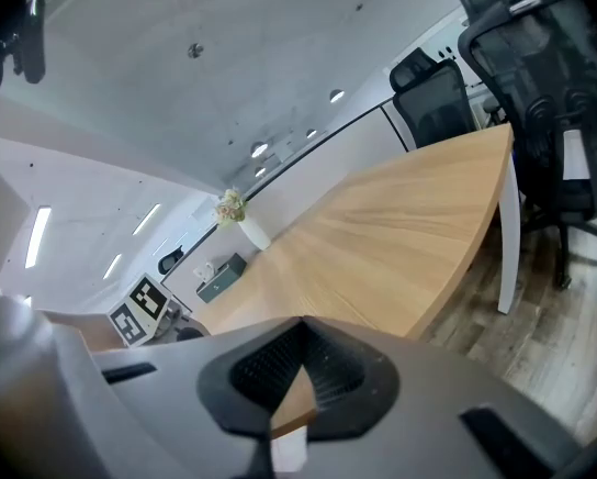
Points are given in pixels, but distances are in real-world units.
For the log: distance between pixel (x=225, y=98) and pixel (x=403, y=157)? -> 3992mm
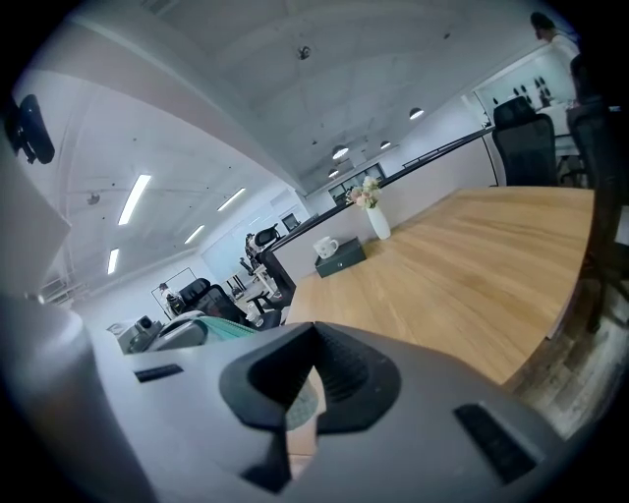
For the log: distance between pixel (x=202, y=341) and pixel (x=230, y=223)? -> 5412mm
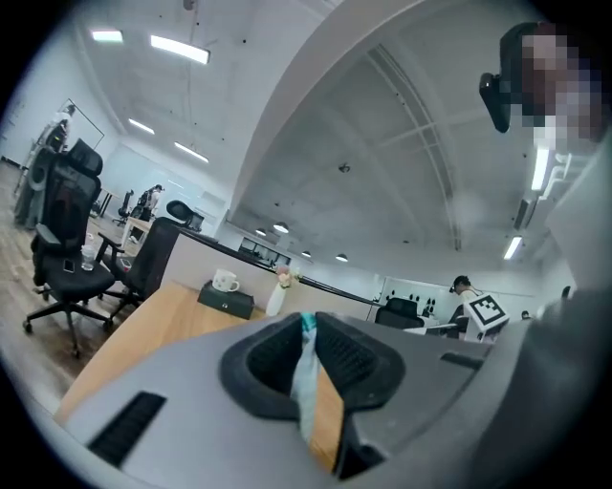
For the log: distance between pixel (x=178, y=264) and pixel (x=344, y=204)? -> 4134mm
